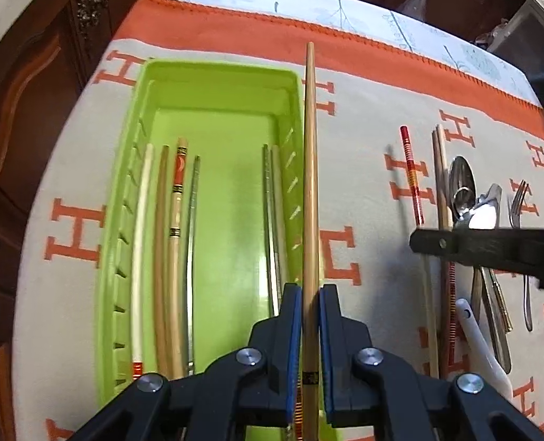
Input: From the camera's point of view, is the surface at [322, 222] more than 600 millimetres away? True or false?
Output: False.
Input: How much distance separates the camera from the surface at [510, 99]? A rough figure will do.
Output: 381 millimetres.
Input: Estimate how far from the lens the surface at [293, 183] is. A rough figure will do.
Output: 211 millimetres.
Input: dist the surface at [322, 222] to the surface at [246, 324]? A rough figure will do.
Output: 91 millimetres.
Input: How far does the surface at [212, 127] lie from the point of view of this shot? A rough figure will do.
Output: 244 millimetres.
